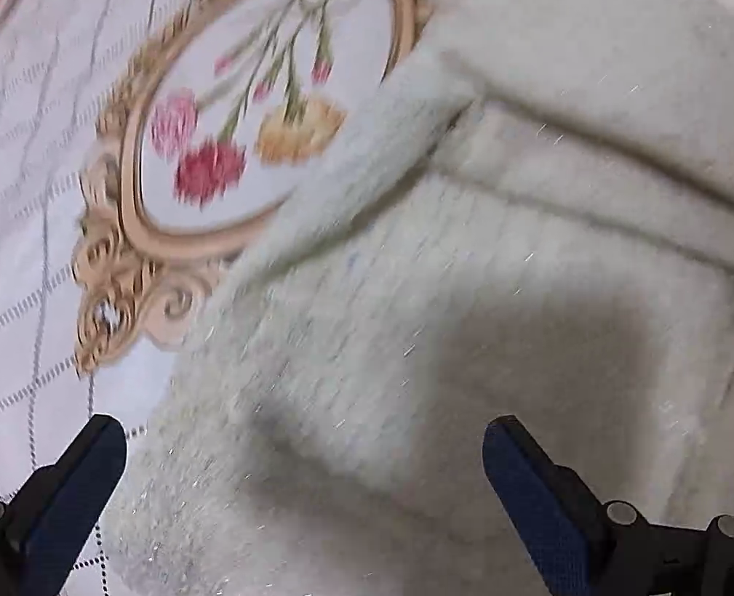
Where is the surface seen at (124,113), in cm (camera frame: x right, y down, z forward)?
(-15.7, -12.3, 24.3)

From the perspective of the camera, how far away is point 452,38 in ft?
0.620

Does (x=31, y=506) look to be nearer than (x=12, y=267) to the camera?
Yes

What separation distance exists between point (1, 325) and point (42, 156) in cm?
12.8

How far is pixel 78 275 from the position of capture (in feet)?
0.715

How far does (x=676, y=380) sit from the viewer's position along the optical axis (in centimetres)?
16.2

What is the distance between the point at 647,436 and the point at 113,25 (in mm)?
442

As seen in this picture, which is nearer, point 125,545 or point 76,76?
point 125,545

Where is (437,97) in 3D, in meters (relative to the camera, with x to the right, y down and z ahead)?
(0.035, -0.091, 0.187)

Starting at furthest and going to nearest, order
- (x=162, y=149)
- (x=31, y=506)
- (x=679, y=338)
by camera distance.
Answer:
1. (x=162, y=149)
2. (x=679, y=338)
3. (x=31, y=506)

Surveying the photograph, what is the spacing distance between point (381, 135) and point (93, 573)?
0.869ft

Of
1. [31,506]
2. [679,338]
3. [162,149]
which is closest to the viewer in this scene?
[31,506]

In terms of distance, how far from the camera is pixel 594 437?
0.158 m

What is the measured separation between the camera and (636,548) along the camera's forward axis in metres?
0.060

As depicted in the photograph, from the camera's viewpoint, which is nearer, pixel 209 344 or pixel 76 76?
pixel 209 344

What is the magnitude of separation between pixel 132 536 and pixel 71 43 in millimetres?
379

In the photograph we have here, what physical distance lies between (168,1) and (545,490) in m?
0.380

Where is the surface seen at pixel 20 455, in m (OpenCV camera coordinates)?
(-0.194, 0.094, 0.186)

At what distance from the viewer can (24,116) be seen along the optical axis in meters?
0.259

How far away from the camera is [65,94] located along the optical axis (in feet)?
0.845

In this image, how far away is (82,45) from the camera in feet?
0.881

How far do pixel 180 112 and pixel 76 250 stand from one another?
106 millimetres

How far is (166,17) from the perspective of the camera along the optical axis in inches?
10.29
